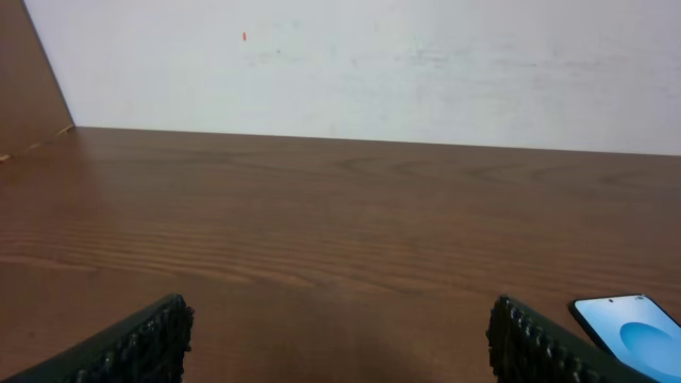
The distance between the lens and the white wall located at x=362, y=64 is 55.3 cm.
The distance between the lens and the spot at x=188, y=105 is 61.2 cm.
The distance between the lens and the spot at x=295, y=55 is 55.5 cm.
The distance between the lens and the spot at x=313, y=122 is 61.0 cm.
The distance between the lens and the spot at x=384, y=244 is 37.6 cm.
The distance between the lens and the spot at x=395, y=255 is 36.1 cm.
